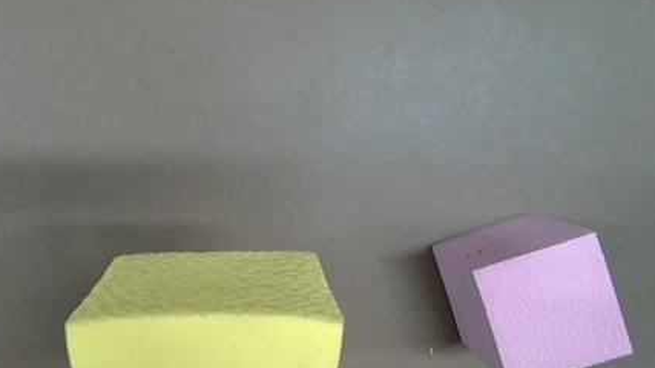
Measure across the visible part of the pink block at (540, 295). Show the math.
Real span ≈ 7.8 cm
Edges: (457, 322), (608, 275)
Span in pixels = √((608 − 457)² + (322 − 275)²) = 158 px
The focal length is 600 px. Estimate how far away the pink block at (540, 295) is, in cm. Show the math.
Distance = focal length × real span / span in pixels = 600 × 7.8 / 158 = 29.6 cm
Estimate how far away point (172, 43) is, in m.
0.332
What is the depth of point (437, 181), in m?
0.333
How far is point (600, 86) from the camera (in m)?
0.329
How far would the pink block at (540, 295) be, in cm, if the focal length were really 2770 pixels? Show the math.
Distance = focal length × real span / span in pixels = 2770 × 7.8 / 158 = 136.7 cm
